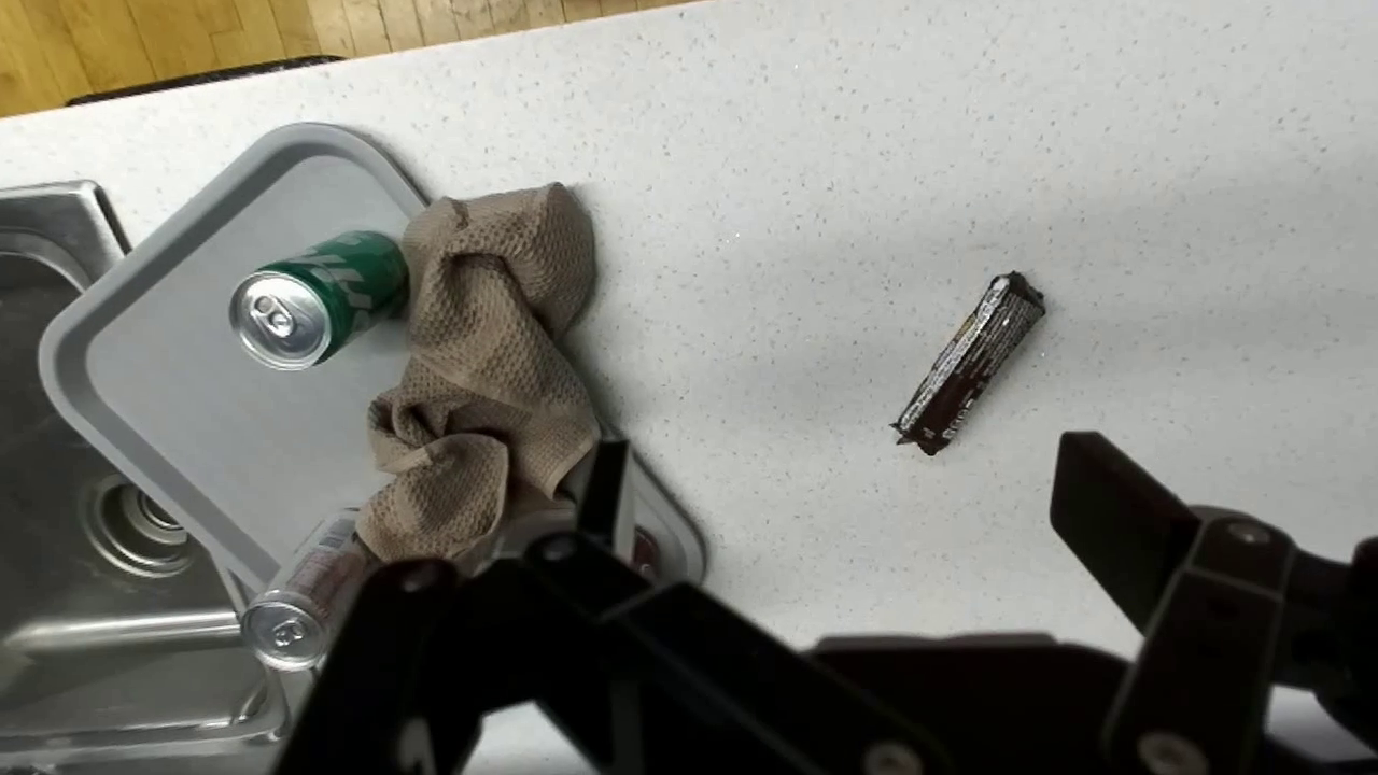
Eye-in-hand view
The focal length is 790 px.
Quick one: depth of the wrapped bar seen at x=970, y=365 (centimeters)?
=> Approx. 48.1 cm.
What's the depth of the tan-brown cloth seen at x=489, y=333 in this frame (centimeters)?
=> Approx. 45.2 cm.
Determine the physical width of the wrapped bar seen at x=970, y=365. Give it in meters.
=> Approx. 0.033 m.
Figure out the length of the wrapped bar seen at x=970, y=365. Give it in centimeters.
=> Approx. 12.2 cm.
